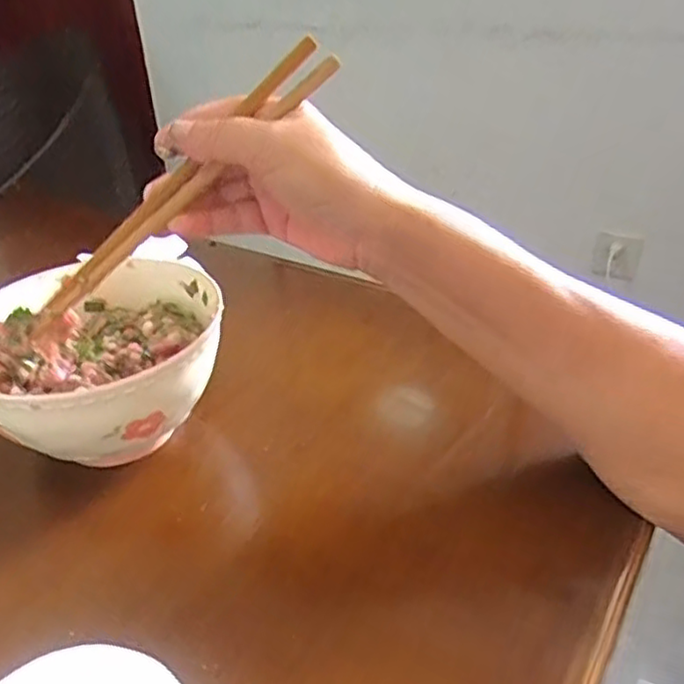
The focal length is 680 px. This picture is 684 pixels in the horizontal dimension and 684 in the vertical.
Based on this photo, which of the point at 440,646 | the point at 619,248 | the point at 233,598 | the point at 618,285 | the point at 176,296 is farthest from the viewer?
the point at 618,285

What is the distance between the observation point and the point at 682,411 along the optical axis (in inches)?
12.59

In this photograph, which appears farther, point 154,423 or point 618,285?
point 618,285

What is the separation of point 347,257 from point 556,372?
11.9cm

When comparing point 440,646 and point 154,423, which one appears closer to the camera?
point 440,646

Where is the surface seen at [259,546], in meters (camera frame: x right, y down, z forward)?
(-0.042, 0.105, 0.348)

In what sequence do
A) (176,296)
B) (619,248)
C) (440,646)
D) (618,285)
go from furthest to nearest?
(618,285)
(619,248)
(176,296)
(440,646)

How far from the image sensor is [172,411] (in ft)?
1.193

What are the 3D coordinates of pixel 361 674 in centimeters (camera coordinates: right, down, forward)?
(0.8, 13.8, 28.1)

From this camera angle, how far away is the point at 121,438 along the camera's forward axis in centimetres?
35.5

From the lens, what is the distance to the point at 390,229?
1.068 feet

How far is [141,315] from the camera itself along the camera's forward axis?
0.440 m

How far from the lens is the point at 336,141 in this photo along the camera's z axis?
35.0 cm

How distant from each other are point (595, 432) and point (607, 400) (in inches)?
0.76

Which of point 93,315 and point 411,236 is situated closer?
point 411,236

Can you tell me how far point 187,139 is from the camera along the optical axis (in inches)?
13.68

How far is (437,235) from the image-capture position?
32.5cm

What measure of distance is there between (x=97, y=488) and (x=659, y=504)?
30.6 centimetres

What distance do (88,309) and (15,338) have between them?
8.5 centimetres

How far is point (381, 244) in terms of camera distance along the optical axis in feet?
1.093

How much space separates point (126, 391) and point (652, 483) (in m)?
0.264

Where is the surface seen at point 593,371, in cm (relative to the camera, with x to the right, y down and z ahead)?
(12.2, 1.4, 32.7)

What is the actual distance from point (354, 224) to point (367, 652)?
194mm
